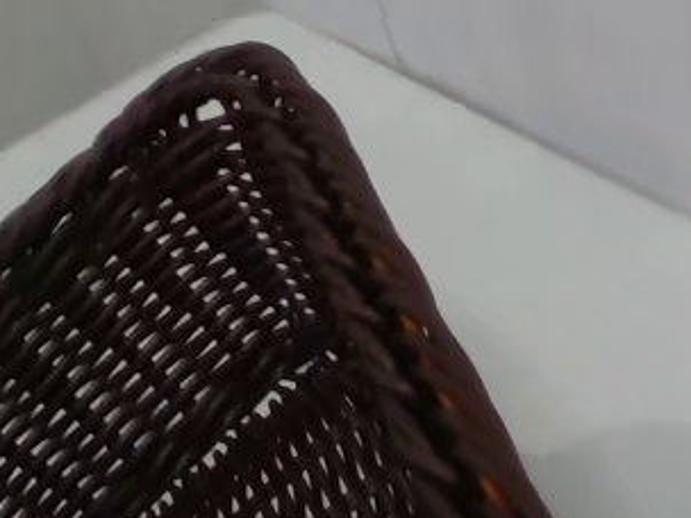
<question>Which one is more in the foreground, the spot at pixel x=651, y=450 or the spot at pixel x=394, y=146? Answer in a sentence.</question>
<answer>It looks like the spot at pixel x=651, y=450 is nearer.</answer>
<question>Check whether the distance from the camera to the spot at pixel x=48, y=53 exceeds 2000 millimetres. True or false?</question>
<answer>false</answer>
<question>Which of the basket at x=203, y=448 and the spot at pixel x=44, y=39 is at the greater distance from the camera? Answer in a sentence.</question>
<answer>My answer is the spot at pixel x=44, y=39.</answer>
